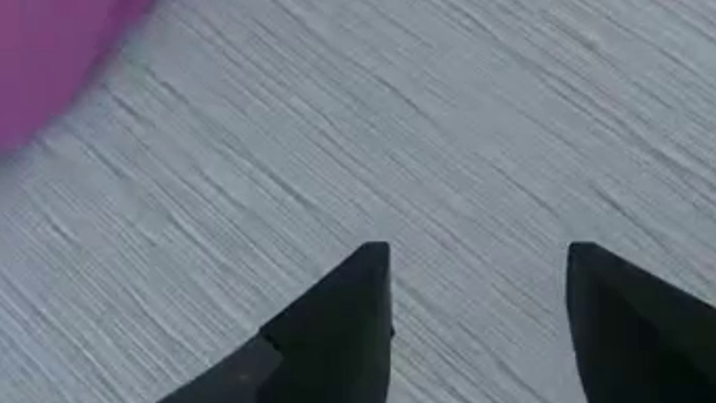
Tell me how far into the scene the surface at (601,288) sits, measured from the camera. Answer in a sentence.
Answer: The z-distance from the camera to the surface at (601,288) is 8.7 centimeters.
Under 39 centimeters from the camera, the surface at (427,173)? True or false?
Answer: True
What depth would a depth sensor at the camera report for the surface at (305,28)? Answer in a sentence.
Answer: As far as I can tell, the surface at (305,28) is 24.2 centimeters from the camera.
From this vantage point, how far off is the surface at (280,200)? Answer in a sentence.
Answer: The photo places the surface at (280,200) at a depth of 24.1 centimeters.
